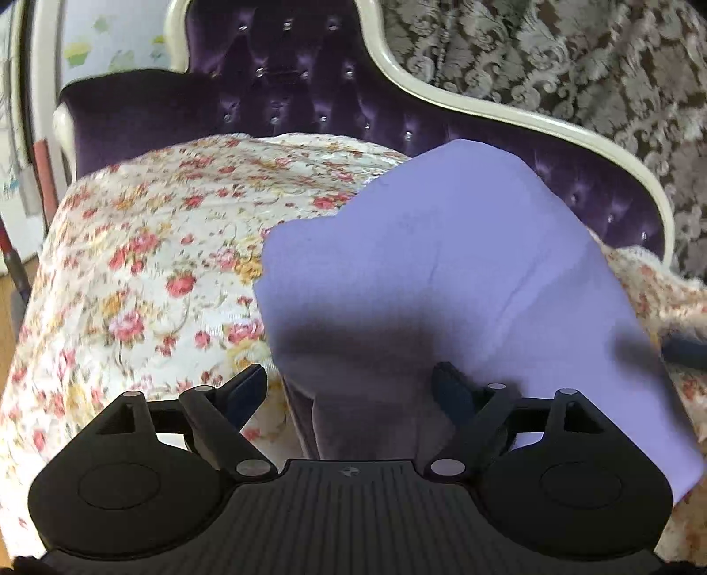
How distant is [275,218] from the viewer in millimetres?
284

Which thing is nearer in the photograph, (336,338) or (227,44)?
(336,338)

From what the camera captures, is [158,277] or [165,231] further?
[165,231]

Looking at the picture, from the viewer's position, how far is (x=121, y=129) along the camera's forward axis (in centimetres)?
40.1

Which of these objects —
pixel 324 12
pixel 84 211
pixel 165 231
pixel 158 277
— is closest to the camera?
pixel 158 277

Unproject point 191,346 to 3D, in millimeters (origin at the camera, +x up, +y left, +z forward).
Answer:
(-32, 99, 188)

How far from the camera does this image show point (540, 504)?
0.148 feet

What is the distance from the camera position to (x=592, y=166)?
1.556 feet

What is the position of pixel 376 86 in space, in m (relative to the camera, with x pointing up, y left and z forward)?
(0.433, -0.054, 0.580)

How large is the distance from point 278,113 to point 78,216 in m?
0.469

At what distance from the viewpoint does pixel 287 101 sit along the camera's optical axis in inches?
23.77

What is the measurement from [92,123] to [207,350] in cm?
49.2

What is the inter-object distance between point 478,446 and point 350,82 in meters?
0.701

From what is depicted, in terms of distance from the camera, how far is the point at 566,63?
396 millimetres

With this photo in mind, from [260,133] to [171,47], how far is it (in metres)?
0.299

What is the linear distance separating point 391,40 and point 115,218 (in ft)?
2.059

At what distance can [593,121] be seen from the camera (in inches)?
18.05

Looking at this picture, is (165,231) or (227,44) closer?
(165,231)

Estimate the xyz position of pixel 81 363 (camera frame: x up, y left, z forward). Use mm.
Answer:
(-45, 180, 162)

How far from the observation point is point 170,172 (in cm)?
38.4

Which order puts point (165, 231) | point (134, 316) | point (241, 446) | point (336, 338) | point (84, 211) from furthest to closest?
point (84, 211) > point (165, 231) > point (134, 316) > point (336, 338) > point (241, 446)

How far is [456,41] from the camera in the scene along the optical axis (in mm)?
480

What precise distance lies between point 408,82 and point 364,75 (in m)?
0.092
